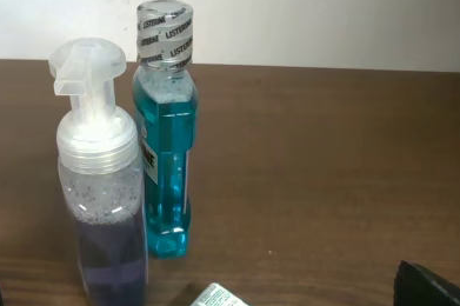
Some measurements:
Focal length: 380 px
### Pushing a blind up over this picture from the bottom, which disappears first: the foam pump bottle seen at (100, 171) or the teal mouthwash bottle seen at (166, 102)?
the foam pump bottle

### Facing the same way as the lens, would the foam pump bottle seen at (100, 171) be off to your left or right?
left

### If this photo were rotated 360 degrees, which side would the foam pump bottle seen at (100, 171) be on, left or right?
left

